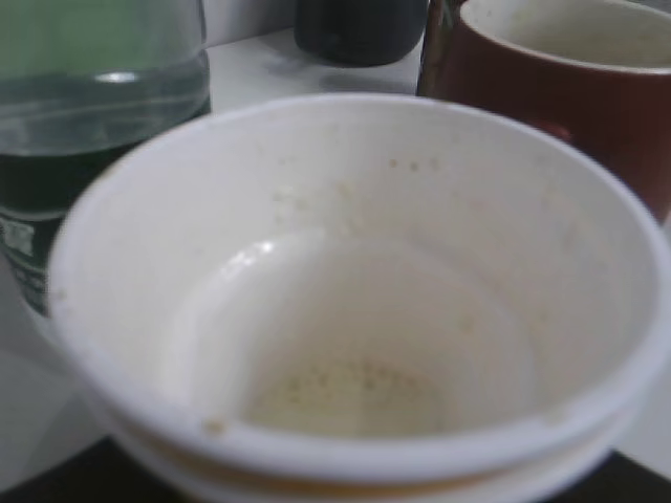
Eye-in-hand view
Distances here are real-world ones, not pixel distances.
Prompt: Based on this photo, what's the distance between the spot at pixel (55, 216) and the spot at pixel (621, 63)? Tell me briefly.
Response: Around 18.3 cm, point to point.

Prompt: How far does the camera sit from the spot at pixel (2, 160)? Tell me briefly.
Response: That's 10.3 cm.

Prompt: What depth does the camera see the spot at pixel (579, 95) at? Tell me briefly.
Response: Roughly 13.7 cm from the viewpoint.

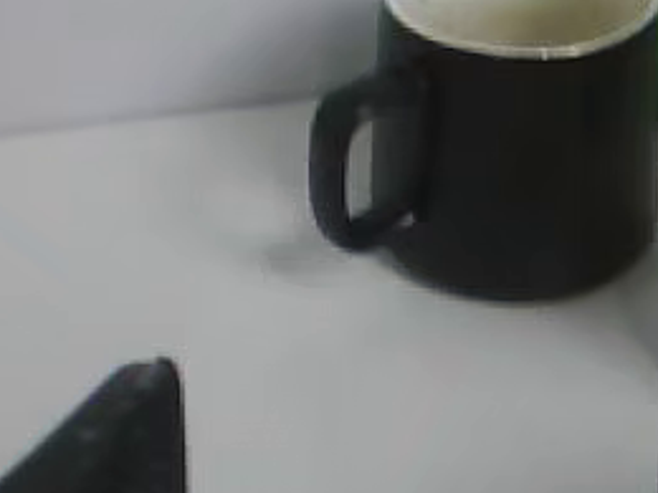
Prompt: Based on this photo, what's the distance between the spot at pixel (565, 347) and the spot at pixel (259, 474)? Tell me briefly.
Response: Around 9.4 cm, point to point.

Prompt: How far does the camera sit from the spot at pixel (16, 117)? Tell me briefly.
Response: That's 45.7 cm.

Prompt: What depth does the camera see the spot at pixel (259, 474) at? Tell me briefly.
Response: Roughly 32.5 cm from the viewpoint.

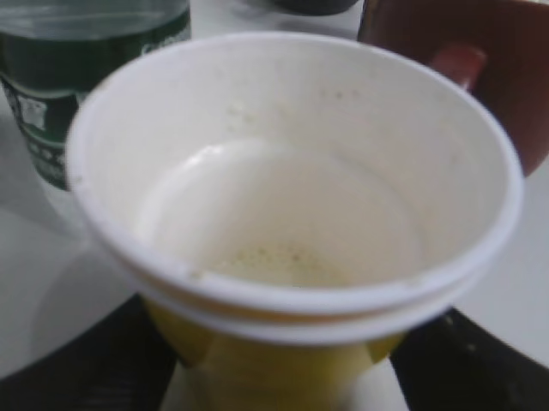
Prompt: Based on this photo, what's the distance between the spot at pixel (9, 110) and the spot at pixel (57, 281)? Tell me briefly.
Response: Around 11.7 cm, point to point.

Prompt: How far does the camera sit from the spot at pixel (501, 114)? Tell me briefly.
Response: That's 15.1 cm.

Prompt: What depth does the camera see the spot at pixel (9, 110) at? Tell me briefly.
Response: Roughly 21.3 cm from the viewpoint.

